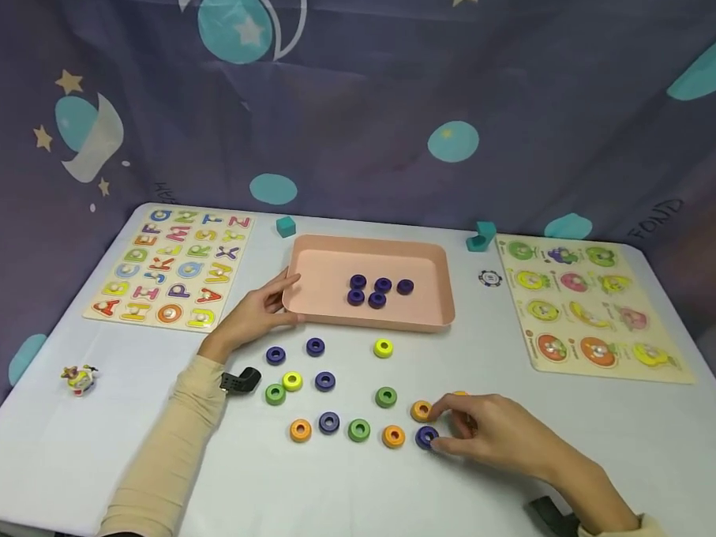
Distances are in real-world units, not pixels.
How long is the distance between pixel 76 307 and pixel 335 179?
0.510 m

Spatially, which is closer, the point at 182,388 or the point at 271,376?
the point at 182,388

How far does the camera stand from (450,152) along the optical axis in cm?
62.6

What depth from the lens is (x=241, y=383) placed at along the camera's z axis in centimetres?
48.3

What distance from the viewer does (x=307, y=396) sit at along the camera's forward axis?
51.7 centimetres

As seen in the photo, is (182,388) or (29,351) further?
(29,351)

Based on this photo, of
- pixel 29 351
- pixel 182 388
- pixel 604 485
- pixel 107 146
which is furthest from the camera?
pixel 107 146

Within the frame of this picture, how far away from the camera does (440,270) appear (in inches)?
26.29

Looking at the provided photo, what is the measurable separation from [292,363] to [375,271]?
0.747 ft

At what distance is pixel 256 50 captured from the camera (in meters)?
0.481

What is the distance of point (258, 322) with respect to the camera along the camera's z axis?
1.690 ft

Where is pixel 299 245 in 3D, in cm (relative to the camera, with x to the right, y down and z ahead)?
(-10.9, -4.8, 68.8)

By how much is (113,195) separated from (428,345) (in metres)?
0.643

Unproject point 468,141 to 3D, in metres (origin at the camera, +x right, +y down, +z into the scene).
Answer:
(0.171, -0.220, 0.608)

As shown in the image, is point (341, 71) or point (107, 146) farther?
point (107, 146)

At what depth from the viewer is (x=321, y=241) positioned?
0.694 m

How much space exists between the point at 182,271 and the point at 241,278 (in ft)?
0.353

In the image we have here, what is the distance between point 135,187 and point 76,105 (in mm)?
195

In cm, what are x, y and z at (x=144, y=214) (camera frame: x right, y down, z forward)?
(-43.5, -12.4, 70.6)

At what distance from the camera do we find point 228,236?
693 millimetres

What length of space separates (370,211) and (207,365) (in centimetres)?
45.1

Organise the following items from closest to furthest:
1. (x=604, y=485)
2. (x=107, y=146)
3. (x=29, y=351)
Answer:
(x=604, y=485) → (x=29, y=351) → (x=107, y=146)

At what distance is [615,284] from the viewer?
703mm
